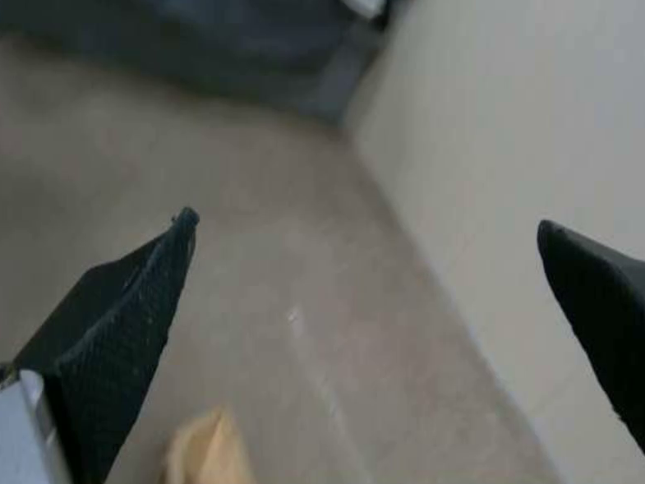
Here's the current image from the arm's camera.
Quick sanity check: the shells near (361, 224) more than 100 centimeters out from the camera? I can't find the shells in this picture.
